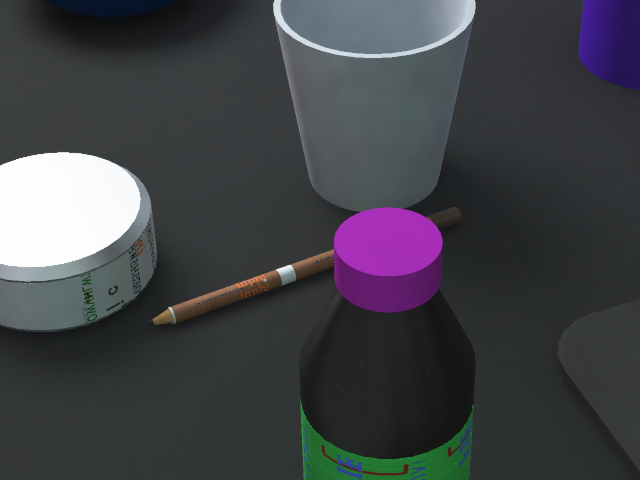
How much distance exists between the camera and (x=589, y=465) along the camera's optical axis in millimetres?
533

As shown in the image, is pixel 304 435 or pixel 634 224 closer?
pixel 304 435

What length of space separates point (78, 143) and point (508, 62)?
22.2cm

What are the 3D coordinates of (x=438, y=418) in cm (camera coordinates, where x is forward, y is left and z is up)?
(41.5, -3.4, -5.1)

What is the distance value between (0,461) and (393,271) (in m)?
0.22

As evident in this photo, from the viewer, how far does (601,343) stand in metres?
0.57

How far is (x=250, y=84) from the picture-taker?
73.5cm

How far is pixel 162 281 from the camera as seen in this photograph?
61.8cm

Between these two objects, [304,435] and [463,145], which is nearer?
[304,435]

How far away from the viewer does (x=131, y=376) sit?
57.4cm

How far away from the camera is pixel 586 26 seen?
0.73 m

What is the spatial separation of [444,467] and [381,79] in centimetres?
21.1

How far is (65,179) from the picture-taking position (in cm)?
61.7

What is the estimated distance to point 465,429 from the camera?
0.43 meters

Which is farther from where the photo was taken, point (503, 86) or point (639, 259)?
point (503, 86)

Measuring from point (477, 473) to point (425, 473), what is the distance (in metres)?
0.11

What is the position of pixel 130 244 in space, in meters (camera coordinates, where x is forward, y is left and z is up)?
(0.588, 0.076, -0.002)

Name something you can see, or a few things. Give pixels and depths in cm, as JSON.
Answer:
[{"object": "cup", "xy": [374, 99], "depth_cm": 60.1}]
